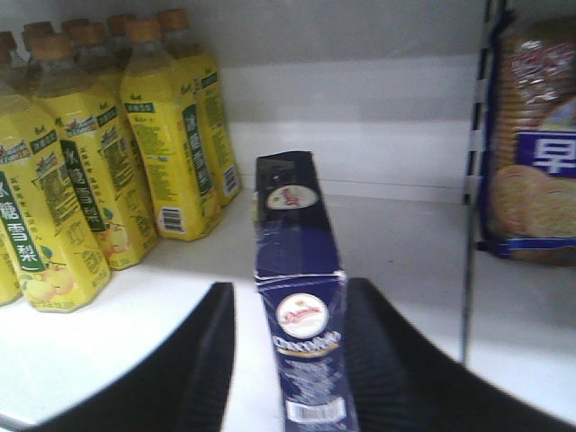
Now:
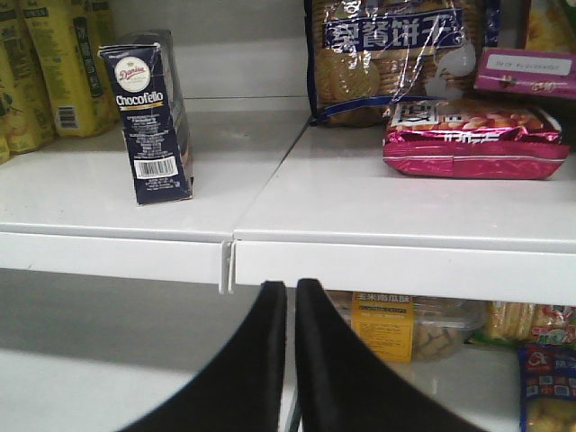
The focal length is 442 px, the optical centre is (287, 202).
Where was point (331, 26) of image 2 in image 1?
[532, 139]
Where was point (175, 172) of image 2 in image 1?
[342, 415]
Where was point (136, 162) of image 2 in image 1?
[290, 404]
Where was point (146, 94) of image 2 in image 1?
[317, 338]
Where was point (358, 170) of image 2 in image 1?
out of view
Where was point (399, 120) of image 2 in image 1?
out of view
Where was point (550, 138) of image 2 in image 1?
out of view
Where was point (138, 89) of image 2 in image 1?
[308, 335]
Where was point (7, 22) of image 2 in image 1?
[107, 124]
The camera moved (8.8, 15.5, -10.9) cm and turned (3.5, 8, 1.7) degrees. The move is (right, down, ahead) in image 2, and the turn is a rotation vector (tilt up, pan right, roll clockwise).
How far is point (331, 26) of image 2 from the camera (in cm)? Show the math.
Same point in image 1: (532, 139)
Lens distortion: small
Without the rotation = (532, 139) rotated by (-3.5, -8, -1.7) degrees = (454, 164)
Disparity in y = 164 − 26 = 138 px
Pixels from centre = 164 − 202 = -38 px
Depth = (focal length × move down − pixels from centre × move ahead) / disparity = (442 × 15.5 − (-38) × (-10.9)) / 138 = (6851 − 414.2) / 138 = 6436.8 / 138 = 46.6 cm
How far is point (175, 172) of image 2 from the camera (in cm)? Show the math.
Same point in image 1: (342, 415)
Lens distortion: small
Without the rotation = (342, 415) rotated by (-3.5, -8, -1.7) degrees = (288, 446)
Disparity in y = 446 − 172 = 274 px
Pixels from centre = 446 − 202 = 244 px
Depth = (focal length × move down − pixels from centre × move ahead) / disparity = (442 × 15.5 − 244 × (-10.9)) / 274 = (6851 − (-2659.6)) / 274 = 9510.6 / 274 = 34.7 cm
